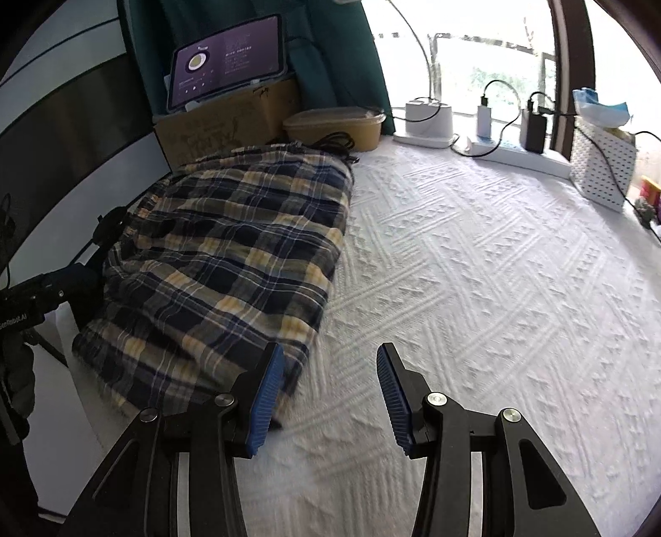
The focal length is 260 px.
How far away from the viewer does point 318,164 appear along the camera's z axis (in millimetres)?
241

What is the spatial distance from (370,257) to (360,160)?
210 millimetres

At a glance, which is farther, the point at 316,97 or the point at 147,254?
the point at 316,97

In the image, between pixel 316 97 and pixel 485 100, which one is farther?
pixel 316 97

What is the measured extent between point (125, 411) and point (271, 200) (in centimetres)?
19.9

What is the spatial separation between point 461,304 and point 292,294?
0.114 metres

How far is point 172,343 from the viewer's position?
0.445 ft

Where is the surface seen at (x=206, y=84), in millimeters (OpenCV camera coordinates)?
(-227, -346, 350)

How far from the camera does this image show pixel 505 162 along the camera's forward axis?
1.022 feet

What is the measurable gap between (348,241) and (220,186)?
130mm

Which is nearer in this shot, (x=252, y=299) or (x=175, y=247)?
(x=252, y=299)

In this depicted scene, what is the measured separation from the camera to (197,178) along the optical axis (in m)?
0.228

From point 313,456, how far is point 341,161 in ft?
0.837

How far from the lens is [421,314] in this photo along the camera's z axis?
0.161 metres

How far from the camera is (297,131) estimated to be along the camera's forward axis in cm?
36.9

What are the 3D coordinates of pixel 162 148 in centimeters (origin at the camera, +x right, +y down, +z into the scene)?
(-35.2, -26.0, 42.1)

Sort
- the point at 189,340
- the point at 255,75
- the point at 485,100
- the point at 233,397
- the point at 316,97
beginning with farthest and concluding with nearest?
1. the point at 316,97
2. the point at 255,75
3. the point at 485,100
4. the point at 189,340
5. the point at 233,397

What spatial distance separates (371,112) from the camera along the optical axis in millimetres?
368

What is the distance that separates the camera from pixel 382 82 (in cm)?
35.6

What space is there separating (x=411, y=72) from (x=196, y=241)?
21.70 inches

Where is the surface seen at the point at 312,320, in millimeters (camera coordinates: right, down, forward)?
(-11, 32, 158)

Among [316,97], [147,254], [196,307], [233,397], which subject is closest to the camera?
[233,397]

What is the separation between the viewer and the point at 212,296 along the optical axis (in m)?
0.160
